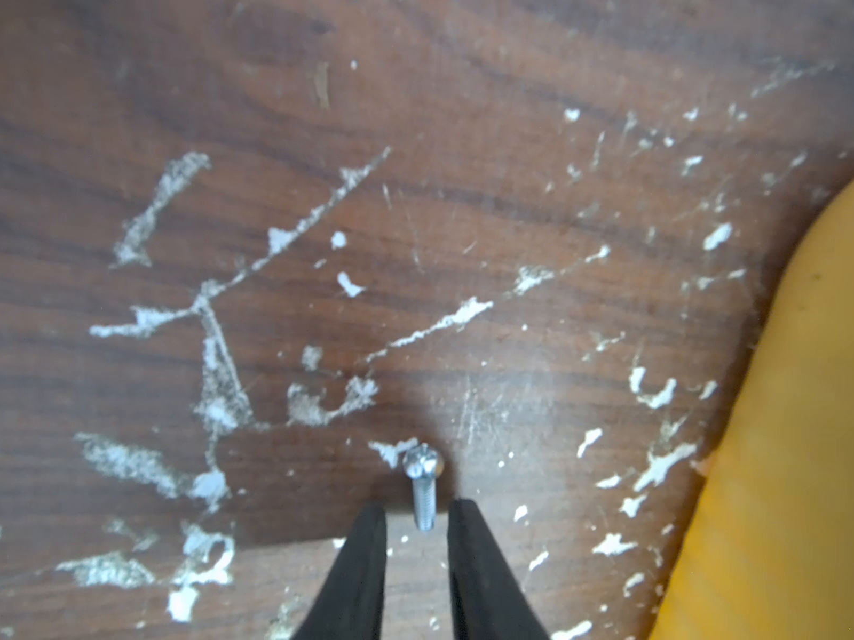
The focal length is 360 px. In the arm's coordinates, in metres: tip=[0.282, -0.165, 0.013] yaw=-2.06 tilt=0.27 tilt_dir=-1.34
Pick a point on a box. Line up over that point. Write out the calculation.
Box: pixel (812, 442)
Going straight down, the gripper lands at: (412, 518)
Error right in the image: about 0.090 m
Error up in the image: about 0.025 m
Image right, in the arm's axes = (cos(yaw), sin(yaw)) = (cos(-2.06), sin(-2.06)) = (-0.470, -0.883)
Image up, in the arm's axes = (-sin(yaw), cos(yaw)) = (0.883, -0.470)
Move = error right * image right + error up * image up = 0.090 * (-0.470, -0.883) + 0.025 * (0.883, -0.470) = (-0.020, -0.091) m
Goal = tip + move = (0.282, -0.165) + (-0.020, -0.091) = (0.262, -0.256) m
Length of the move = sqrt((-0.020)^2 + (-0.091)^2) = 0.093 m
Lined up already (within 0.02 m)? 0.093 >= 0.02, so no
